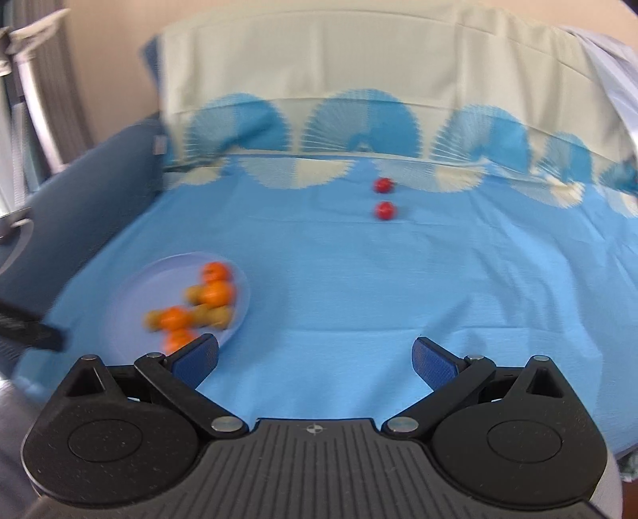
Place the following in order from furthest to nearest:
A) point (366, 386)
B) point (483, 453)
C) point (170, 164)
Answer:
point (170, 164) → point (366, 386) → point (483, 453)

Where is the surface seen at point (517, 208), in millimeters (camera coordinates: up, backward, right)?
(113, -464, 382)

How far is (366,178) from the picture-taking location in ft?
1.839

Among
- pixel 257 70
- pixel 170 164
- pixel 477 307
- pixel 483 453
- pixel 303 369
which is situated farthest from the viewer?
pixel 170 164

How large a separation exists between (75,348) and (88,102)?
0.960 metres

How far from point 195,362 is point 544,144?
0.804 metres

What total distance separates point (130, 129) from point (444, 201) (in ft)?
2.362

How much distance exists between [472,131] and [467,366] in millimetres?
654

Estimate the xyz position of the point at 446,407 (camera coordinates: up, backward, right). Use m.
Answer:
(-0.034, -0.063, 0.032)

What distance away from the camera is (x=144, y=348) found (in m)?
0.299

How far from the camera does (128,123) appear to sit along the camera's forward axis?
78.7 cm

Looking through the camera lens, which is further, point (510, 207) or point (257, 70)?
point (257, 70)

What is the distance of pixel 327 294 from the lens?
360 millimetres

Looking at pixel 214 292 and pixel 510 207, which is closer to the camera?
pixel 214 292

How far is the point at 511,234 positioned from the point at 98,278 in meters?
0.670

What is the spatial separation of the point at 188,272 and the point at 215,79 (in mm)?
456

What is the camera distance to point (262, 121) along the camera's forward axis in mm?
587

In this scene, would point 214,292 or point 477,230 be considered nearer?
point 214,292

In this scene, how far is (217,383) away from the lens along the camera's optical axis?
0.904ft

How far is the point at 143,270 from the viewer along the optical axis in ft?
1.216

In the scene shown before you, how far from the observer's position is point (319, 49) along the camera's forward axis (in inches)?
19.85

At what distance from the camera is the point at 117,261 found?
1.367 feet

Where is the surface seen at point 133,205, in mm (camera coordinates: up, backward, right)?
(129, -521, -374)
